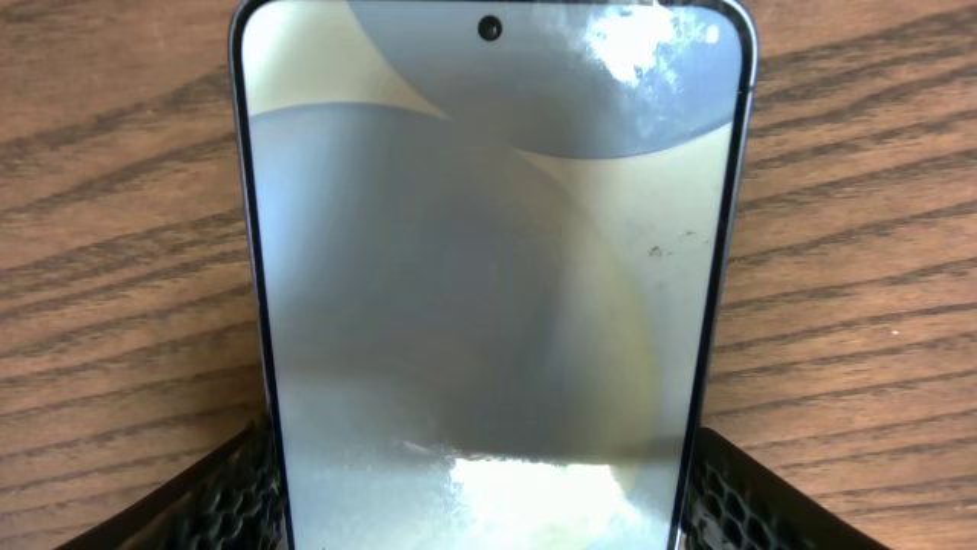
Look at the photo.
sideways and up-down fingertip shift to the phone at [493, 142] (m) ... 0.00 to the right, 0.06 up
